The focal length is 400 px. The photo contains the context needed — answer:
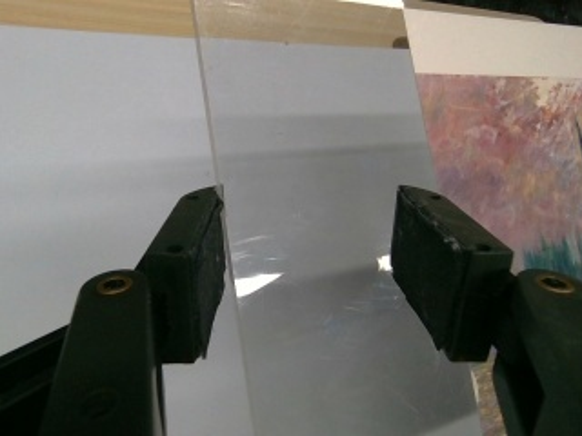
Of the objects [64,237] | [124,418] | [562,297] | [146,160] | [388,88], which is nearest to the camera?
[124,418]

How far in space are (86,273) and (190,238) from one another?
0.132 meters

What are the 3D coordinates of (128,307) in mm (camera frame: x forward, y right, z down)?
(67, -28, 15)

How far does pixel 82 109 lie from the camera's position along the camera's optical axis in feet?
0.729

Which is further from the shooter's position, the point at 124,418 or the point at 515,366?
the point at 515,366

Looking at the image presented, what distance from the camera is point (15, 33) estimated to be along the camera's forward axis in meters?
0.228

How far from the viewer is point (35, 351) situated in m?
0.068

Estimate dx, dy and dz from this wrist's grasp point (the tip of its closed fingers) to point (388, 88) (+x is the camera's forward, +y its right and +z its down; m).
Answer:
(0.190, 0.070, -0.093)

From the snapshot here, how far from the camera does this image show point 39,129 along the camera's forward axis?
20.9cm

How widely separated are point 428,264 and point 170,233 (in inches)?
2.33

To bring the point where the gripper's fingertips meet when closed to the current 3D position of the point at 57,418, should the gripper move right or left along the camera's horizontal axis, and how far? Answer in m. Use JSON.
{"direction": "left", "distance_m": 0.031}

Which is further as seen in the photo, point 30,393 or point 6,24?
point 6,24

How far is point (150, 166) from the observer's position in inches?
8.73

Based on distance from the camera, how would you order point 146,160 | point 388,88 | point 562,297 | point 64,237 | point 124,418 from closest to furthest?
point 124,418, point 562,297, point 64,237, point 146,160, point 388,88

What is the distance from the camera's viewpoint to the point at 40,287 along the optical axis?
178 mm

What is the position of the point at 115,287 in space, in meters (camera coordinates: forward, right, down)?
(0.073, -0.033, 0.013)

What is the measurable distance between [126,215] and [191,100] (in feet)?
0.292

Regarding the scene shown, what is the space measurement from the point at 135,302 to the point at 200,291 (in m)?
0.017

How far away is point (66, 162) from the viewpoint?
206 millimetres

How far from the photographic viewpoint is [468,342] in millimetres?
85

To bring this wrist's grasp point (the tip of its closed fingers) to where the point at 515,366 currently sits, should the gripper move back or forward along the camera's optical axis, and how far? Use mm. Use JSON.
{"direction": "back", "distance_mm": 32}

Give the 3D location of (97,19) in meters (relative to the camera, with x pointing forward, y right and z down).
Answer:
(0.264, -0.132, -0.135)

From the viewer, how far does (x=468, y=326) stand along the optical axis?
0.083 meters

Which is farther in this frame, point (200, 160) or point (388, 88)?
point (388, 88)

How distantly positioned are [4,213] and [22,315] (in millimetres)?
51

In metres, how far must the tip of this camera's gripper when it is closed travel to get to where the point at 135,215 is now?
0.131
